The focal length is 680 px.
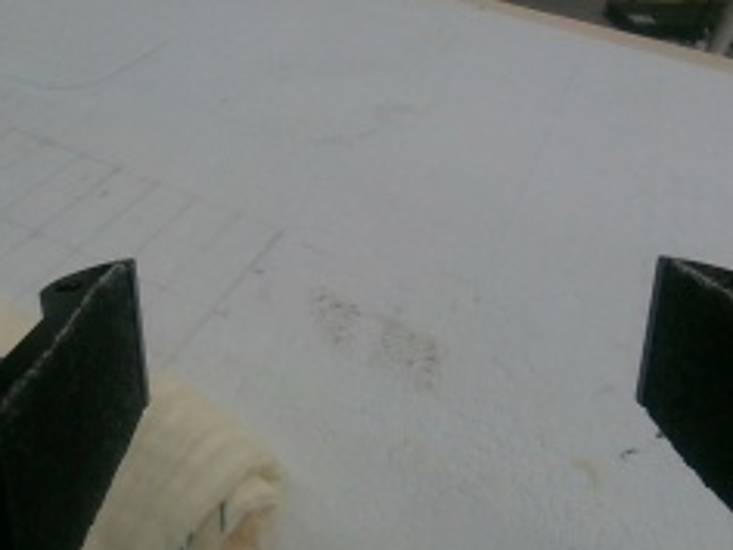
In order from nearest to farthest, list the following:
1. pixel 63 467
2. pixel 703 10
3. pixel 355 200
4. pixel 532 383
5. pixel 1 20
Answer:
pixel 63 467, pixel 532 383, pixel 355 200, pixel 1 20, pixel 703 10

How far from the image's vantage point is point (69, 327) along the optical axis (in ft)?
0.254

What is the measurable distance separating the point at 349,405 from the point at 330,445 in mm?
15

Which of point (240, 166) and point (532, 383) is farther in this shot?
point (240, 166)

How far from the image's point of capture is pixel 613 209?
0.954 ft

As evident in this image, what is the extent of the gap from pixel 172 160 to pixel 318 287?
97 millimetres

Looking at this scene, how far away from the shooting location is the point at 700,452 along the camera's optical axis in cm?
9.0

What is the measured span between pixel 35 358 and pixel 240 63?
309 mm

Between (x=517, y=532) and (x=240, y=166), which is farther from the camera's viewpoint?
(x=240, y=166)

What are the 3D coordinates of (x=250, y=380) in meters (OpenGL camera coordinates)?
(-0.036, -0.032, -0.205)

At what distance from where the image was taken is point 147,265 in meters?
0.235

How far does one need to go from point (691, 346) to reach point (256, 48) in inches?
12.69

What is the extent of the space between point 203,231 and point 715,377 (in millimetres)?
198

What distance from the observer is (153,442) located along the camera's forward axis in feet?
0.513

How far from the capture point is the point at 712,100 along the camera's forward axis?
373mm

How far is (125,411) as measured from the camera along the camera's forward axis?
0.309 feet

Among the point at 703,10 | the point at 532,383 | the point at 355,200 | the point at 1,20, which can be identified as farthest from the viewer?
the point at 703,10

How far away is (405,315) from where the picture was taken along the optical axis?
0.761ft

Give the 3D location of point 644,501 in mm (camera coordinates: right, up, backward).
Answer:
(76, -63, -192)

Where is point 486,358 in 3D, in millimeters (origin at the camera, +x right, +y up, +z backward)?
(38, -27, -222)

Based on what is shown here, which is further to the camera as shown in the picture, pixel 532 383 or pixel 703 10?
pixel 703 10

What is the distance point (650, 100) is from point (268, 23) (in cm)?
21.7

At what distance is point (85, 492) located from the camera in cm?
8.0
